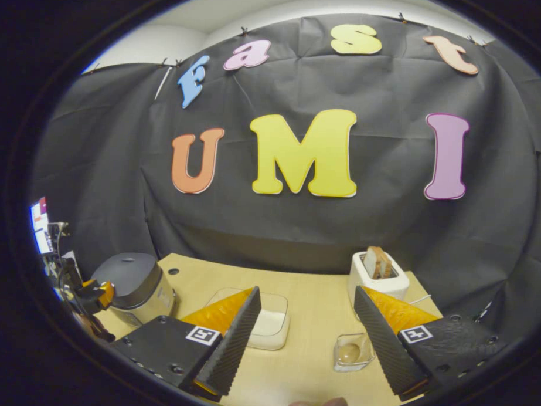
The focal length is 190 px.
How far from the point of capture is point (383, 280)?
0.358 metres

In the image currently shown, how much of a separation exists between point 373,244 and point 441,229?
0.797 ft

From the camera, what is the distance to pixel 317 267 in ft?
2.136

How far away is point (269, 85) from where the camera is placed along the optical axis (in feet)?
1.952

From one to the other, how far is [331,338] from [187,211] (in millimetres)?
791

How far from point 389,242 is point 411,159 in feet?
0.968

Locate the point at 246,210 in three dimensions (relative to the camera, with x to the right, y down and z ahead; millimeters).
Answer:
(-87, 28, 698)

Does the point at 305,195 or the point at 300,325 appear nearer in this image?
the point at 300,325

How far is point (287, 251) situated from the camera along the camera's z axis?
667mm

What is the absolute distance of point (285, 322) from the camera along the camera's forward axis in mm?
352

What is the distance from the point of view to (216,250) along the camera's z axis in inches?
32.34

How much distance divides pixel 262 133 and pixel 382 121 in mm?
386

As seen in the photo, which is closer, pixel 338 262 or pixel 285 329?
pixel 285 329

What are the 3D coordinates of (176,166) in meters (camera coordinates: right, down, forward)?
(-0.462, -0.205, 0.845)

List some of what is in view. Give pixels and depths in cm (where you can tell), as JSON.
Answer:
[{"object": "cooker", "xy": [135, 284]}, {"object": "small clear holder", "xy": [351, 352]}, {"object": "white toaster", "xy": [378, 275], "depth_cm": 40.4}, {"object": "table", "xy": [307, 320], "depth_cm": 42.4}]

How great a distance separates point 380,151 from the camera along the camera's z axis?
464 millimetres

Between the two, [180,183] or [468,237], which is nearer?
[468,237]

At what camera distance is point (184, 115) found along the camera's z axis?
2.637ft
